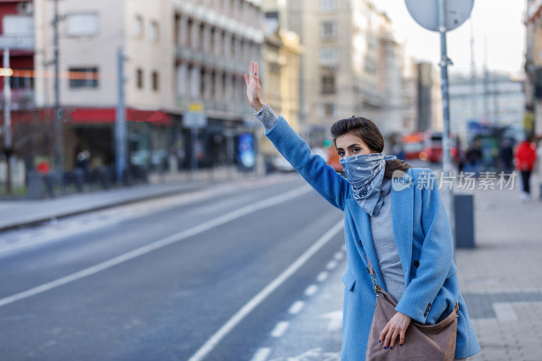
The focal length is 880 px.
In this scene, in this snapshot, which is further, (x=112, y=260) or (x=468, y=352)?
(x=112, y=260)

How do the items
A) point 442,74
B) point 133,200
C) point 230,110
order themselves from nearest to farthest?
point 442,74, point 133,200, point 230,110

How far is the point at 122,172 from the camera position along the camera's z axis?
36844 millimetres

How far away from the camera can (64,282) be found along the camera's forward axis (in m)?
11.3

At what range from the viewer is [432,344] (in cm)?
324

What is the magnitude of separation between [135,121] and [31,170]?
14.3 m

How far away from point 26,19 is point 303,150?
123 feet

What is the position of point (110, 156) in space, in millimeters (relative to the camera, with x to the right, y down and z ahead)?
(-8734, -1292, 47844)

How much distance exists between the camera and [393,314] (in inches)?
131

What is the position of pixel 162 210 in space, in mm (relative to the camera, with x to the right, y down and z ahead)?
(-3047, 854, 24594)

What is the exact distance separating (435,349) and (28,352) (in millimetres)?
4940

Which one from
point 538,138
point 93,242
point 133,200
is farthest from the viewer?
point 538,138

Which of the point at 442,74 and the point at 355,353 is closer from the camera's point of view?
the point at 355,353

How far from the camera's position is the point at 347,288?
3.56m

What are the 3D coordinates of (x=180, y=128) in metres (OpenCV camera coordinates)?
(-5.59, -3.22, 54.22)

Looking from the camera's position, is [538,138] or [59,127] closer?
[59,127]

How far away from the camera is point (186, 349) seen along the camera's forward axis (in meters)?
7.40

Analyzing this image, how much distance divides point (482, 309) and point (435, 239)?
17.6 feet

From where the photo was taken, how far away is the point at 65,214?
23234 mm

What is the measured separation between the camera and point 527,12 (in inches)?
1879

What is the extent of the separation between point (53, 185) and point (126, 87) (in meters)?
17.9

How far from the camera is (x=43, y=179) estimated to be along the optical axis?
29656mm

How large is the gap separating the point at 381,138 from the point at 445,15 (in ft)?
9.43
